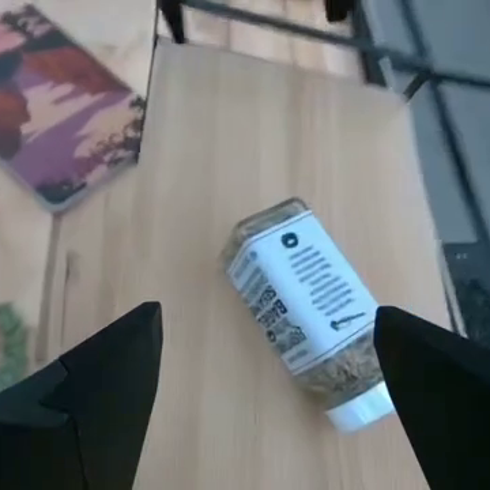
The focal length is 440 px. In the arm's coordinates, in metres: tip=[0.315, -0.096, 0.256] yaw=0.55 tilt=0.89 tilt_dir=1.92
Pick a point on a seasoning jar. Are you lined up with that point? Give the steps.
Seasoning jar: pixel (296, 279)
Where the gripper would land if lowered vertically: (191, 400)
Error right in the image ~ 0.040 m
Error up in the image ~ 0.050 m
Image right, in the arm's axes = (cos(yaw), sin(yaw)) = (cos(0.55), sin(0.55)) = (0.853, 0.523)
Image up, in the arm's axes = (-sin(yaw), cos(yaw)) = (-0.523, 0.853)
Move = error right * image right + error up * image up = 0.040 * (0.853, 0.523) + 0.050 * (-0.523, 0.853) = (0.008, 0.064) m
Target = tip + move = (0.315, -0.096) + (0.008, 0.064) = (0.323, -0.032) m
Distance to move = sqrt(0.008**2 + 0.064**2) = 0.064 m
Lined up (within 0.02 m)? 0.064 >= 0.02, so no
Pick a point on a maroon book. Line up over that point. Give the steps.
Maroon book: pixel (26, 87)
Where the gripper would land if lowered vertically: (191, 400)
Error right in the image ~ -0.158 m
Error up in the image ~ 0.307 m
Image right, in the arm's axes = (cos(yaw), sin(yaw)) = (cos(0.55), sin(0.55)) = (0.853, 0.523)
Image up, in the arm's axes = (-sin(yaw), cos(yaw)) = (-0.523, 0.853)
Move = error right * image right + error up * image up = -0.158 * (0.853, 0.523) + 0.307 * (-0.523, 0.853) = (-0.295, 0.179) m
Target = tip + move = (0.315, -0.096) + (-0.295, 0.179) = (0.020, 0.083) m
Distance to move = sqrt((-0.295)**2 + 0.179**2) = 0.345 m
Lined up already (within 0.02 m)? 0.345 >= 0.02, so no
